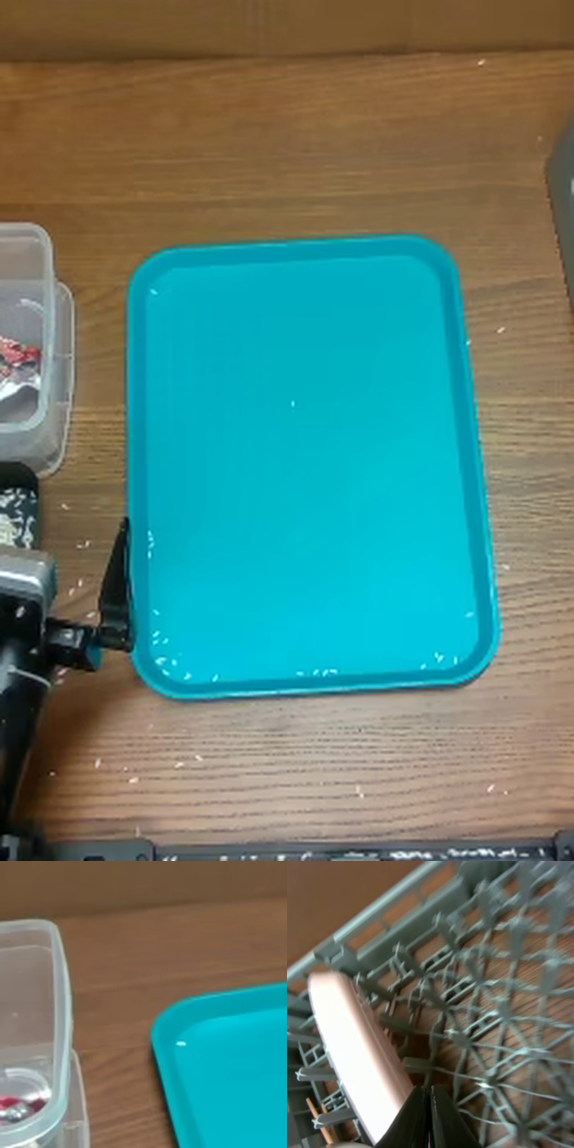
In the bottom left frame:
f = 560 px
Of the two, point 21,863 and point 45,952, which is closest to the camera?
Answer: Point 45,952 sits closer.
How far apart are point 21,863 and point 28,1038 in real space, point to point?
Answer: Straight line: 10.3 in.
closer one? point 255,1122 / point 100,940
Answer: Point 255,1122 is in front.
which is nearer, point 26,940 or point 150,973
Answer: Point 26,940 is nearer.
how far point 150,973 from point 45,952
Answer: Around 6.6 in, point to point.
